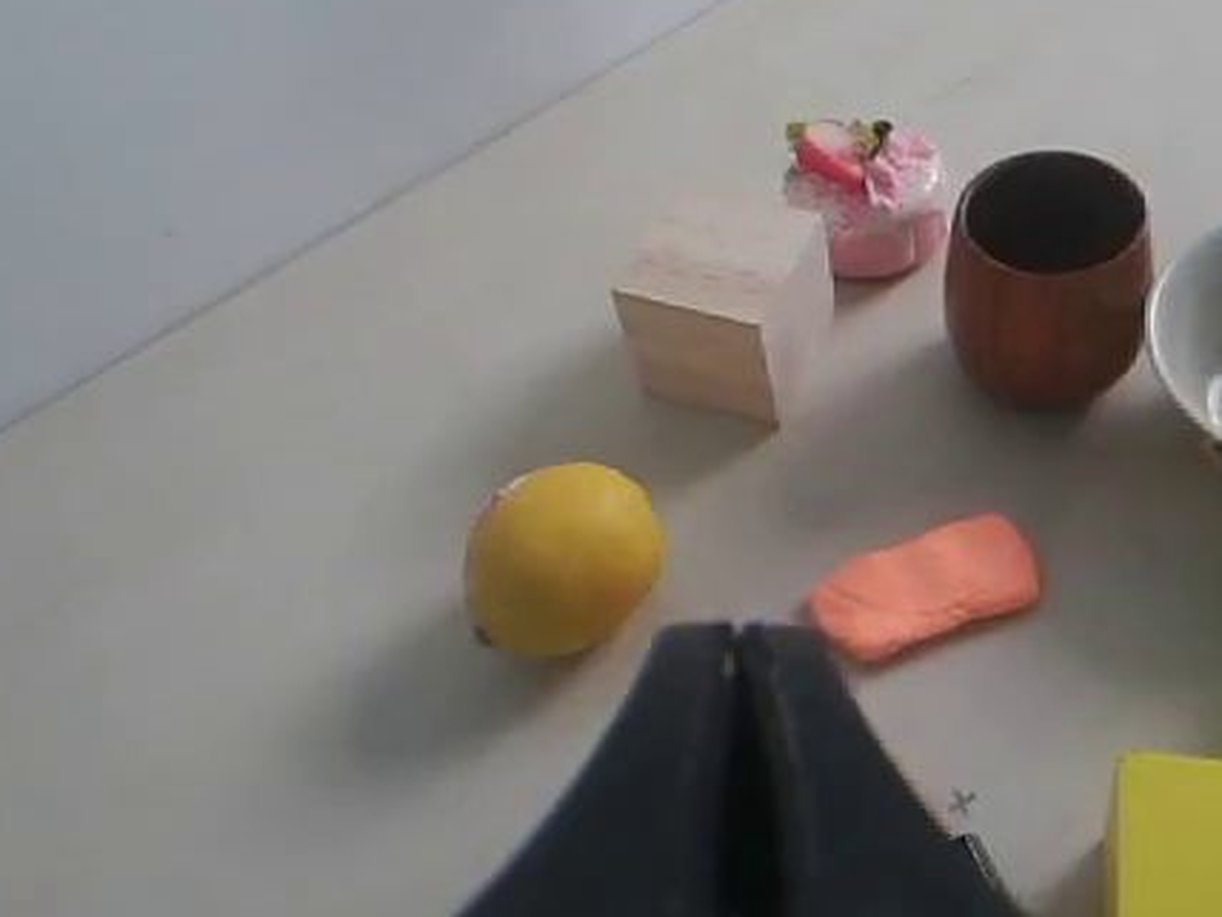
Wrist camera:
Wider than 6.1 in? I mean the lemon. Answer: No
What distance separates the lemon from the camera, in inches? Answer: About 18 in
